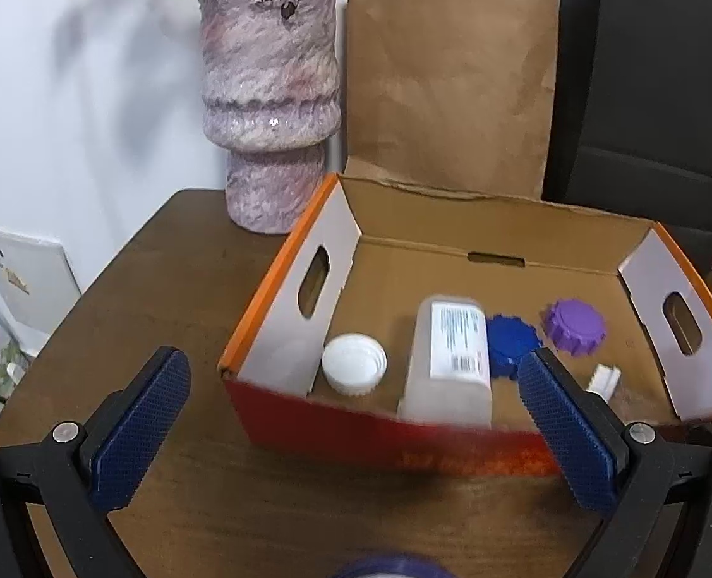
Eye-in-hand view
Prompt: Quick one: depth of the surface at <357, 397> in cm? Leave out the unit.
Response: 23.9

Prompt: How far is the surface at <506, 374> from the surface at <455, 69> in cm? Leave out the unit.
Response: 25.7

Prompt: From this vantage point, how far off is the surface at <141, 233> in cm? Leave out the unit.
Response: 37.1

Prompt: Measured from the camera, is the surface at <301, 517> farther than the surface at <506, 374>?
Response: No.

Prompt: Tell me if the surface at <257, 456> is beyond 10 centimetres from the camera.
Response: Yes.

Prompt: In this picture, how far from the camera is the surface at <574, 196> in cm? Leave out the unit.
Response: 30.8

